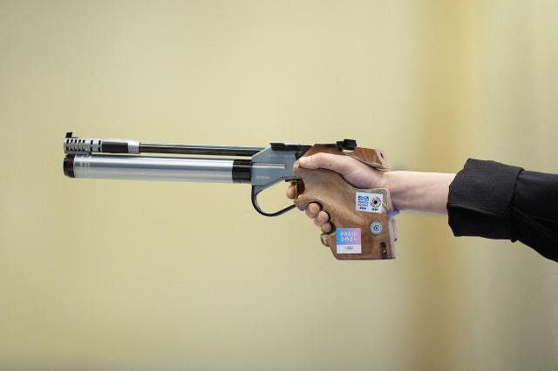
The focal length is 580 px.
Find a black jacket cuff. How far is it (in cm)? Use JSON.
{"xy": [482, 199], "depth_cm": 65.6}
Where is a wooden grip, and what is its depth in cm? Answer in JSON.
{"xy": [350, 210], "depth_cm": 73.6}
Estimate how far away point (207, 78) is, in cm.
99.3
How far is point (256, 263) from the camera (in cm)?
98.2
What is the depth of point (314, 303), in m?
0.978
